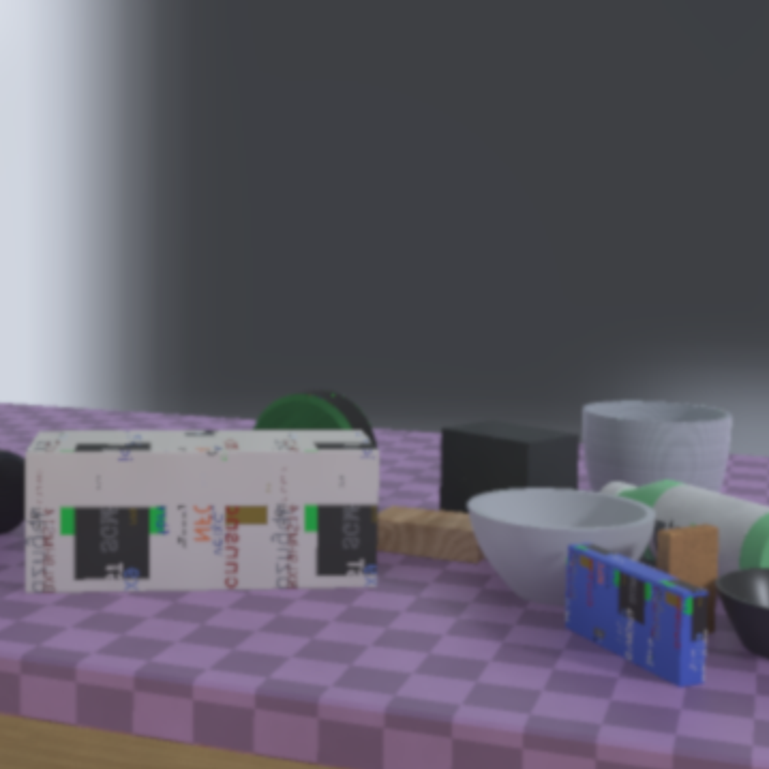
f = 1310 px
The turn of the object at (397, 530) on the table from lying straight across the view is 22°.
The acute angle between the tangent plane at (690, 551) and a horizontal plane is 90°.
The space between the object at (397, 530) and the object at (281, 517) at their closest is 1.5 cm.
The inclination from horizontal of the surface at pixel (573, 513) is 72°.
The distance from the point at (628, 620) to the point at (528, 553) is 7.9 cm.
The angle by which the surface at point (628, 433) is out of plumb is 1°.
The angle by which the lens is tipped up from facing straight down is 83°.
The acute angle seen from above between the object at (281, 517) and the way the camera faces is 81°.
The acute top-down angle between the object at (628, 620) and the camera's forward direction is 26°.
